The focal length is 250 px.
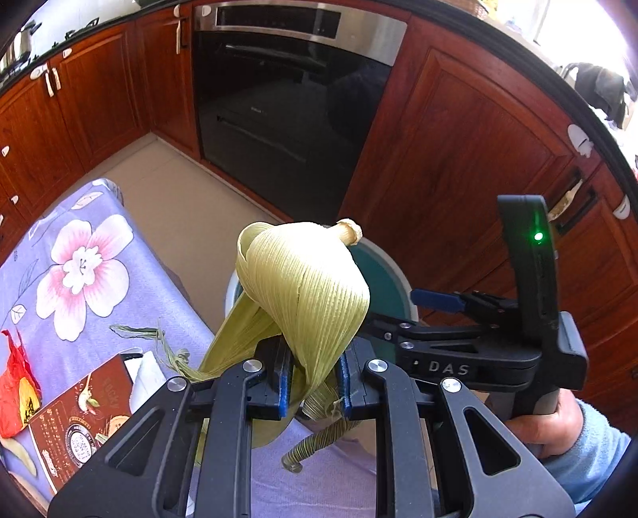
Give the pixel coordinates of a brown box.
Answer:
(80, 418)

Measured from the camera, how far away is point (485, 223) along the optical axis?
0.370 metres

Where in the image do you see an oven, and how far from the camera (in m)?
(287,112), 0.479 m

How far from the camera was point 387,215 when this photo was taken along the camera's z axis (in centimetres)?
51.7

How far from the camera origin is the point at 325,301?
81mm

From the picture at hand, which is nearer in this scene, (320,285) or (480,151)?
(320,285)

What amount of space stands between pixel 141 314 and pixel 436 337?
23.3 cm

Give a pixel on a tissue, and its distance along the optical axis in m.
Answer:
(148, 379), 0.141 m

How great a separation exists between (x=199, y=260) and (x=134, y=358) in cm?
64.6

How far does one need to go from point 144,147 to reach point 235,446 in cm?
143.0

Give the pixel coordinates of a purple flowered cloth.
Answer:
(80, 279)

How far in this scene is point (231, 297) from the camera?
0.255 metres

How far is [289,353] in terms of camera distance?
86 mm

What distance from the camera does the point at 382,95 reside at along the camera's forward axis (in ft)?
1.101

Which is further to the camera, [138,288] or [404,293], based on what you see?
[404,293]

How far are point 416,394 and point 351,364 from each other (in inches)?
1.04

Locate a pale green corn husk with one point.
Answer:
(303, 287)

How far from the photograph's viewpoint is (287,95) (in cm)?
44.5

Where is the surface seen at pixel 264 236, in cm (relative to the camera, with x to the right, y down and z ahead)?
(-1.9, -0.9, 9.6)

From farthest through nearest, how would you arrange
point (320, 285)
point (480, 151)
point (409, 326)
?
point (480, 151) → point (409, 326) → point (320, 285)

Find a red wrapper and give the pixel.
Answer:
(16,391)

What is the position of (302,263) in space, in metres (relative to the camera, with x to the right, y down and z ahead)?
(-0.003, 0.002, 0.085)

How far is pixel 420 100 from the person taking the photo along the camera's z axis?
30.3cm
